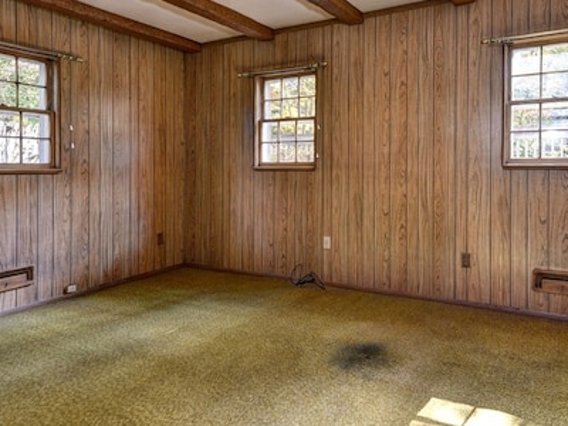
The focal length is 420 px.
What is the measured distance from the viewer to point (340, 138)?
4.02 meters

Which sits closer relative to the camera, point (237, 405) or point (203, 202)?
point (237, 405)

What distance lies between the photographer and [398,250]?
374 centimetres

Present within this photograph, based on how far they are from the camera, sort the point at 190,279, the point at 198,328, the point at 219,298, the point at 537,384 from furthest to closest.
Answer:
the point at 190,279 > the point at 219,298 > the point at 198,328 > the point at 537,384

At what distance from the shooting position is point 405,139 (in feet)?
11.8

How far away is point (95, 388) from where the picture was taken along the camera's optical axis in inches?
97.4

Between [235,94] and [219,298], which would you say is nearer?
[219,298]

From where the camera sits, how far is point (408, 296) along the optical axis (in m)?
3.69

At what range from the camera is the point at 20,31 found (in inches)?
148

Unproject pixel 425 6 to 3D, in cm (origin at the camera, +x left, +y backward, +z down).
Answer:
(-124, -337, -182)

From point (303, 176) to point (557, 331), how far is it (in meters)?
2.63

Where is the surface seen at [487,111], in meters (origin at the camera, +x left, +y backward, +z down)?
(-1.67, -3.13, -0.83)

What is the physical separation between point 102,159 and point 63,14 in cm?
135

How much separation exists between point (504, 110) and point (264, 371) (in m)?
2.59

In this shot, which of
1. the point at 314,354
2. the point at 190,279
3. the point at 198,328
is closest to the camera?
the point at 314,354

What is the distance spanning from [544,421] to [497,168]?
1.95m

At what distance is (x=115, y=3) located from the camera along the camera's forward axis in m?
3.85

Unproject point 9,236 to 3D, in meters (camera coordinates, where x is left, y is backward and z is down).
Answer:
(2.20, -3.85, 0.17)

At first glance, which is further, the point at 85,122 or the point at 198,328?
the point at 85,122

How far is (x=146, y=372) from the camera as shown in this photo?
261 cm

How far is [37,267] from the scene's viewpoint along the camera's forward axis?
160 inches

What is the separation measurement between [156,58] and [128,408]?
3766mm

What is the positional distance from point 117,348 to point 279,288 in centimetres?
159
